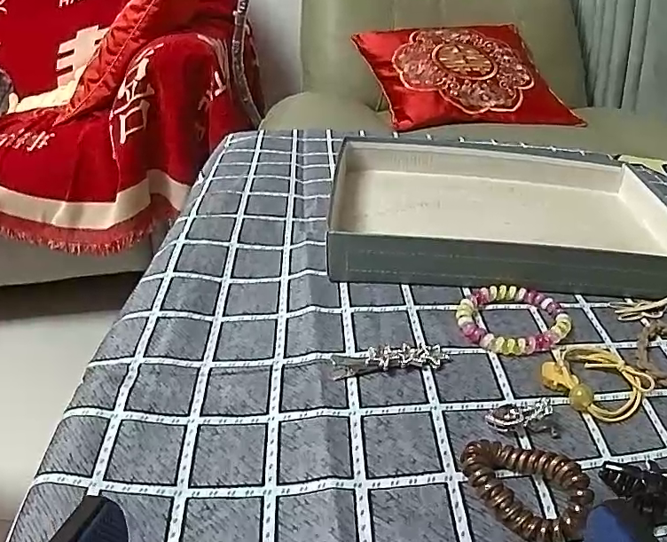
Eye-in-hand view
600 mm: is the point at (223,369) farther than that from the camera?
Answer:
No
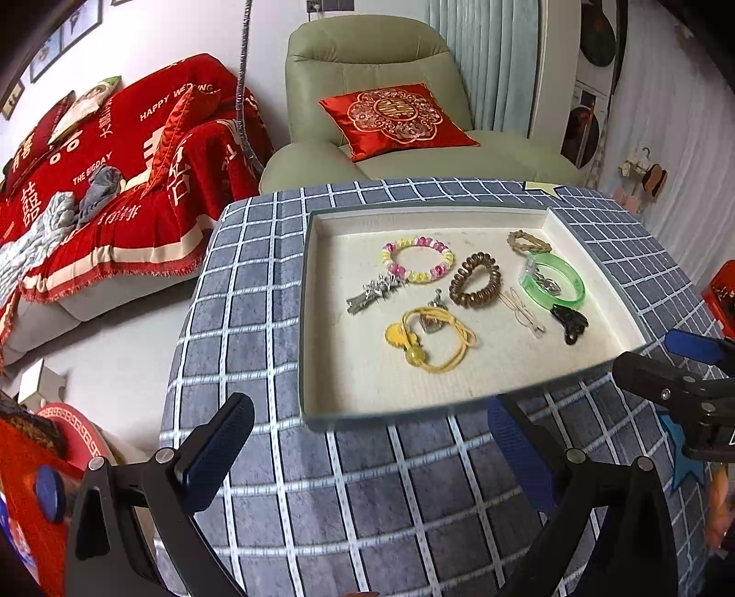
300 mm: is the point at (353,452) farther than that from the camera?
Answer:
No
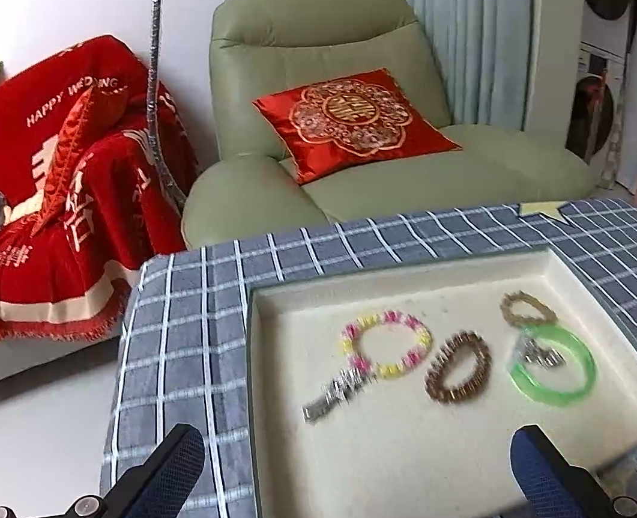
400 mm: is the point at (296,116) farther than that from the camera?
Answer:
Yes
